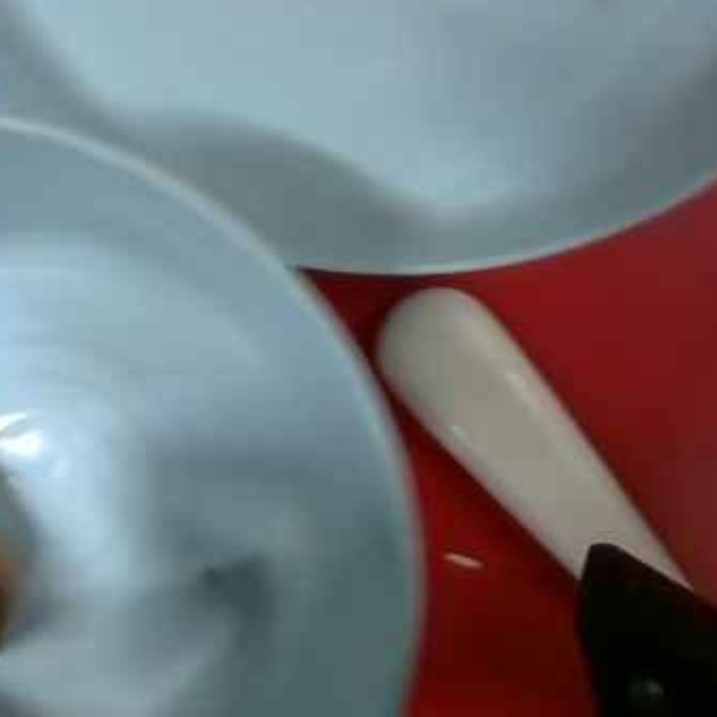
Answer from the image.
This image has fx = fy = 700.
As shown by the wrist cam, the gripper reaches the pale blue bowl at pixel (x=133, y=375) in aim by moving up.
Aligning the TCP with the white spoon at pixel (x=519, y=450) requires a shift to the right.
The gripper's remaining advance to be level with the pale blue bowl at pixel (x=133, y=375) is 3 cm.
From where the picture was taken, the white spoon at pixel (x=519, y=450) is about 13 cm away.
